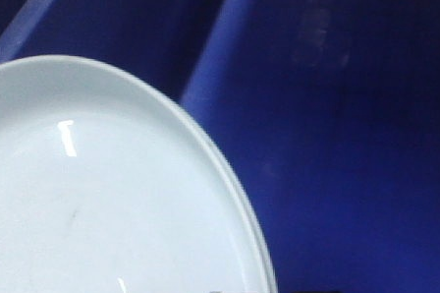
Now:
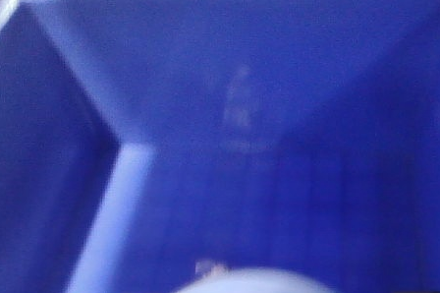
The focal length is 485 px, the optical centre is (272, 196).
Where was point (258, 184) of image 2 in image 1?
[340, 26]
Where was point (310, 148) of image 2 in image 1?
[388, 2]
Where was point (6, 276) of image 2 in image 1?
[148, 57]
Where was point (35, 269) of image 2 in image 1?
[164, 64]
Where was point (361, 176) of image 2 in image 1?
[430, 26]
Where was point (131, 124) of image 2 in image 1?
out of view
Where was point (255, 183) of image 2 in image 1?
[338, 25]
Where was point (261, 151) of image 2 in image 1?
[345, 3]
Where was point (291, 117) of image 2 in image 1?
out of view
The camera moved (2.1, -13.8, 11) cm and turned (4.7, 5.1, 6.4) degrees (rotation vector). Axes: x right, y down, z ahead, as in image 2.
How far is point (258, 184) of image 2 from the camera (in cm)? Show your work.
Same point in image 1: (340, 26)
Lens distortion: small
With the camera's turn undone = (340, 26) rotated by (-4.7, -5.1, -6.4) degrees = (279, 67)
Parallax in y = 67 − 184 = -117 px
Pixels from centre = 67 − 196 = -129 px
Depth = (focal length × move down − pixels from centre × move ahead) ÷ parallax = (485 × (-13.8) − (-129) × 11) ÷ (-117) = (-6693 − (-1419)) ÷ (-117) = -5274 ÷ (-117) = 45.1 cm
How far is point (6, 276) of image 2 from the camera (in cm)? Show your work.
Same point in image 1: (148, 57)
Lens distortion: small
With the camera's turn undone = (148, 57) rotated by (-4.7, -5.1, -6.4) degrees = (91, 113)
Parallax in y = 113 − 276 = -163 px
Pixels from centre = 113 − 196 = -83 px
Depth = (focal length × move down − pixels from centre × move ahead) ÷ parallax = (485 × (-13.8) − (-83) × 11) ÷ (-163) = (-6693 − (-913)) ÷ (-163) = -5780 ÷ (-163) = 35.5 cm
